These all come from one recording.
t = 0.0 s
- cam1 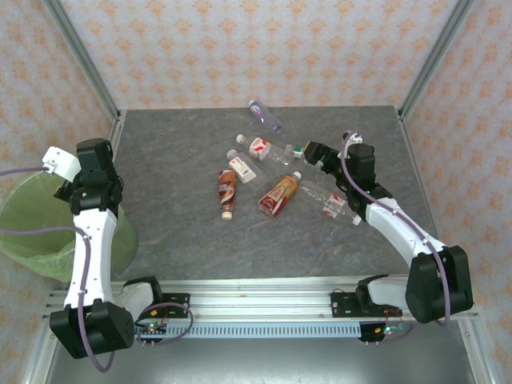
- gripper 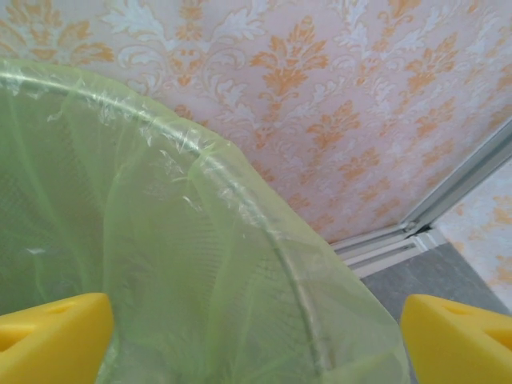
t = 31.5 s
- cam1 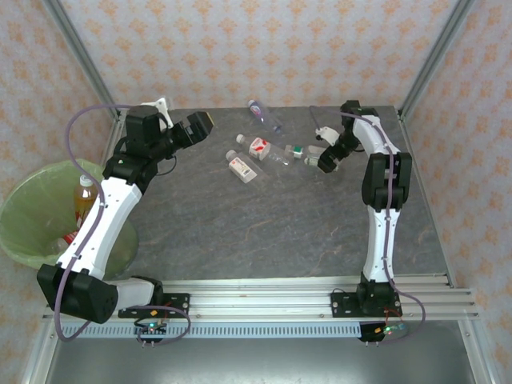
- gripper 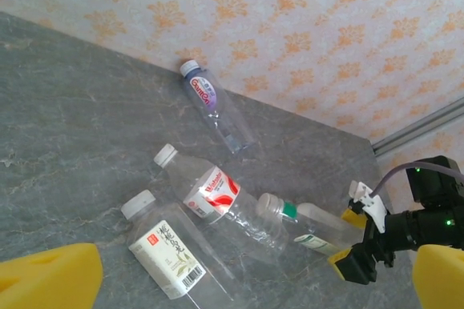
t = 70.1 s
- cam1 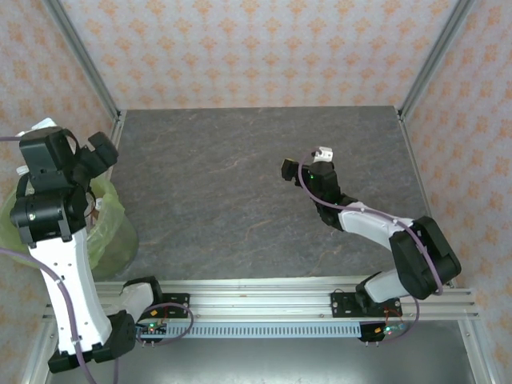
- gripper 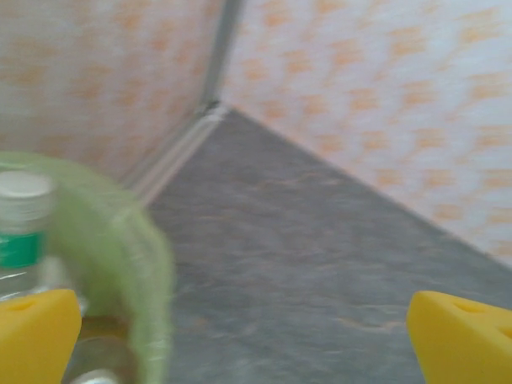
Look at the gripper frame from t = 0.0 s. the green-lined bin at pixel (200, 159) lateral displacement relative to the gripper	2.4 cm left
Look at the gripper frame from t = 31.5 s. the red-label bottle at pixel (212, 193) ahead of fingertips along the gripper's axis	28.0 cm
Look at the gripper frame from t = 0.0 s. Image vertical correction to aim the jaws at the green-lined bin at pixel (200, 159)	up
